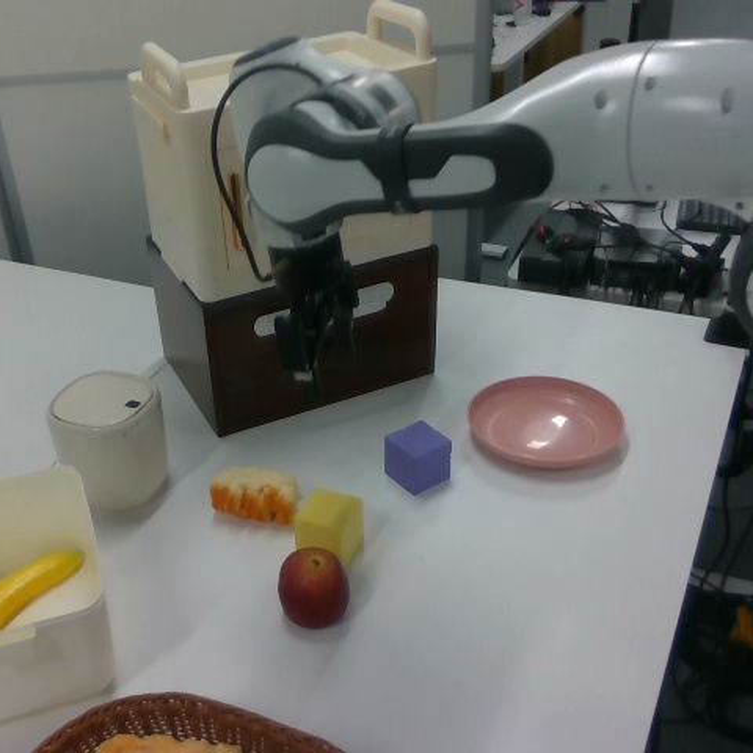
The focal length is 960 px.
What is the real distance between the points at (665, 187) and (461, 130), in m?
0.146
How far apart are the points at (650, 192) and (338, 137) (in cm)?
23.3
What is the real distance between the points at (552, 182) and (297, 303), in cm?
33.4
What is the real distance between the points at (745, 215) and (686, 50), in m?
0.120
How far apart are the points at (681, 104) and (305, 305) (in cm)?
42.1
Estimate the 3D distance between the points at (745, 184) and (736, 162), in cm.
2.3
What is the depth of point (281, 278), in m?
0.968
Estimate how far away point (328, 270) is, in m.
0.953
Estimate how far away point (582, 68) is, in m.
0.681
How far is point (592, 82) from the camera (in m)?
0.668
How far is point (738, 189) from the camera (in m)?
0.648
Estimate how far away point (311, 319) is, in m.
0.977
